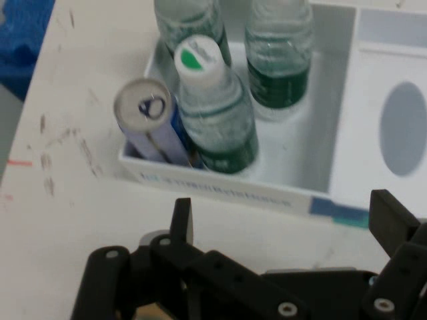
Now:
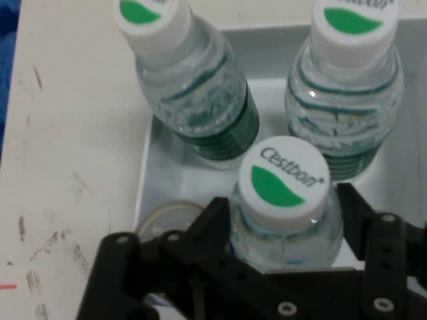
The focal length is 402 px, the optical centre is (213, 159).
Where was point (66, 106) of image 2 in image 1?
[90, 42]
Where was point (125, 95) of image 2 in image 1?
[137, 40]
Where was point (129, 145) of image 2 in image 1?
[134, 75]
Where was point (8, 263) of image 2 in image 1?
[28, 147]
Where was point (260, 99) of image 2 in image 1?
[237, 55]
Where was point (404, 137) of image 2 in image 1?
[331, 93]
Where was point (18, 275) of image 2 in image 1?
[34, 156]
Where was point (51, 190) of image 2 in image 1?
[70, 100]
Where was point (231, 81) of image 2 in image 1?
[213, 15]
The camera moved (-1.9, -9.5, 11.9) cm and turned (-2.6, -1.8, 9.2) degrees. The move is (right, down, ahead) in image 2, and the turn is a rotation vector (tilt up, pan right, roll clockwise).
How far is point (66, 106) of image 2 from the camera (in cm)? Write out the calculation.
Match in image 1: (90, 42)
Lens distortion: small
Corrected for the turn = (90, 42) rotated by (2.6, 1.8, -9.2) degrees = (84, 44)
Disparity in y = 44 - 106 = -62 px
Pixels from centre = 44 - 159 = -115 px
Depth = (focal length * move down - pixels from centre * move ahead) / disparity = (402 * (-9.5) - (-115) * 11.9) / (-62) = (-3819 - (-1368.5)) / (-62) = -2450.5 / (-62) = 39.5 cm
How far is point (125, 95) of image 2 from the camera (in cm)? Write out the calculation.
Match in image 1: (137, 40)
Lens distortion: small
Corrected for the turn = (137, 40) rotated by (2.6, 1.8, -9.2) degrees = (129, 34)
Disparity in y = 34 - 95 = -61 px
Pixels from centre = 34 - 159 = -125 px
Depth = (focal length * move down - pixels from centre * move ahead) / disparity = (402 * (-9.5) - (-125) * 11.9) / (-61) = (-3819 - (-1487.5)) / (-61) = -2331.5 / (-61) = 38.2 cm
